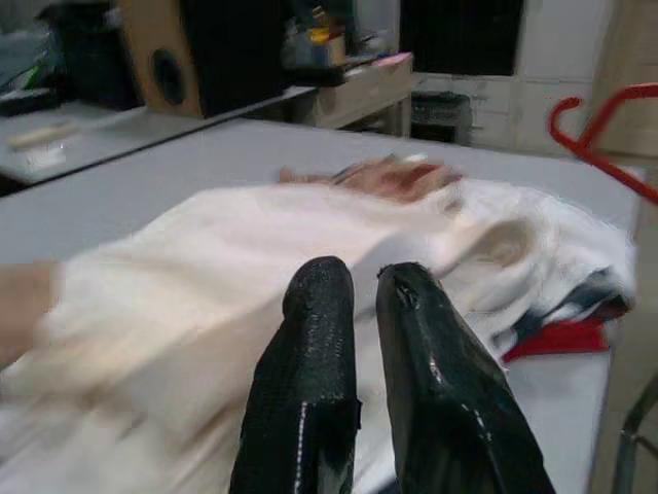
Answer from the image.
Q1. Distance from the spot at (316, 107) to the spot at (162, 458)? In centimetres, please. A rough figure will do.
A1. 110 centimetres

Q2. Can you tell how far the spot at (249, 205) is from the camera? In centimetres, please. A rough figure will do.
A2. 34 centimetres

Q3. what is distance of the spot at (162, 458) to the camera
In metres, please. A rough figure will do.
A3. 0.17 metres

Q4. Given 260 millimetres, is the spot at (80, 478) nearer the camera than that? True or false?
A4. true

